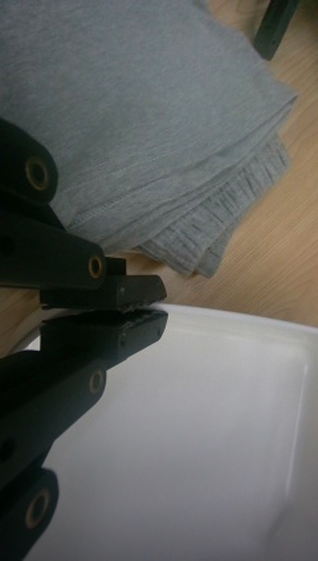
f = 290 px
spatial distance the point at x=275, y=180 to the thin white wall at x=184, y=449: 9.1 inches
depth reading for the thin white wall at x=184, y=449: 8.4 inches
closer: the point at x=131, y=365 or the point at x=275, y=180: the point at x=131, y=365
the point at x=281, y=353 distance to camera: 9.6 inches
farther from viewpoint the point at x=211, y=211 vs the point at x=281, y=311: the point at x=281, y=311
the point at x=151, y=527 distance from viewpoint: 8.0 inches
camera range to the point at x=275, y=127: 9.8 inches
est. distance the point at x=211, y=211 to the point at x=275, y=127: 4.2 inches
